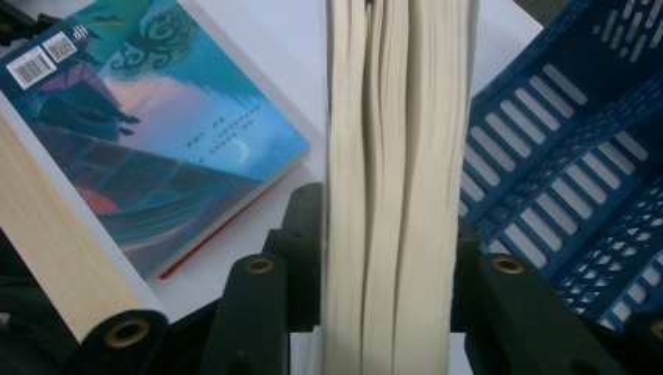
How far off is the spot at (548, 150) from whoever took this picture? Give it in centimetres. Roughly 34.2 cm.
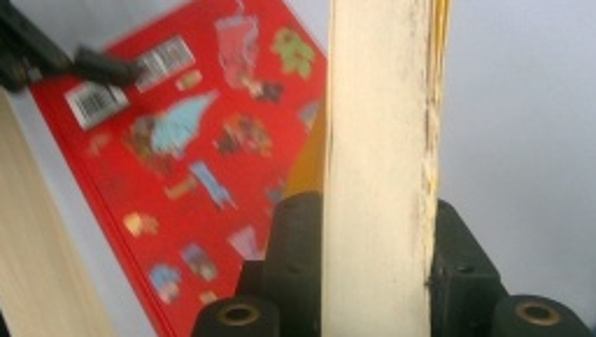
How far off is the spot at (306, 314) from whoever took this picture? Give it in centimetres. Roughly 7.7 cm.
